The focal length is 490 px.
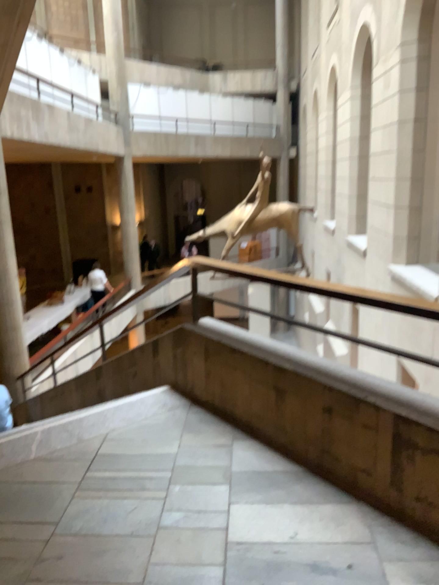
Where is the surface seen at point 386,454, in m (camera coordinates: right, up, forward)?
(0.74, -0.74, 2.15)

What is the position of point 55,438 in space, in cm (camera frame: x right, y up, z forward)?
(-93, -87, 279)

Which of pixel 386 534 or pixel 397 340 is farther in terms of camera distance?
pixel 397 340

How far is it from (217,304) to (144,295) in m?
0.93

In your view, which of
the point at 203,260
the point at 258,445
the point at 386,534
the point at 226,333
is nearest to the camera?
the point at 386,534

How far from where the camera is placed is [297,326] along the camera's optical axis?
2.66 m

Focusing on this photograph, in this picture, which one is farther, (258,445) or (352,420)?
(258,445)

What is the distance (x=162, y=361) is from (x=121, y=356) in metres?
0.76

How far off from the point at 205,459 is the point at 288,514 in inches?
22.2

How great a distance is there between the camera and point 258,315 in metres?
2.95

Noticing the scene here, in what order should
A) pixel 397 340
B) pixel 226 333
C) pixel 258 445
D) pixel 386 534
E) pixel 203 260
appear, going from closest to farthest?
pixel 386 534 → pixel 397 340 → pixel 258 445 → pixel 226 333 → pixel 203 260

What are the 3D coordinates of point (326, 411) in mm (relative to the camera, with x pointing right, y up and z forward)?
(533, -616, 2414)

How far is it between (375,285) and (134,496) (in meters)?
1.45

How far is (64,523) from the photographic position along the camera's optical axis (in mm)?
2115

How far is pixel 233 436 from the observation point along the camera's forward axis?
2758 mm

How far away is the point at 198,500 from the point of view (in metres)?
2.21

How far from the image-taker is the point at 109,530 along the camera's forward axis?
2.06m

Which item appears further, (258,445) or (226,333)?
(226,333)

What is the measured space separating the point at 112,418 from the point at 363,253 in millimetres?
1785

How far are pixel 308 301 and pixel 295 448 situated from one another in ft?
2.55

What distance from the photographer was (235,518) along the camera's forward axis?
210cm

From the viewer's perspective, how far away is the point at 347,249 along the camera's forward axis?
7.68 feet

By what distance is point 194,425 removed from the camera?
2.89 m
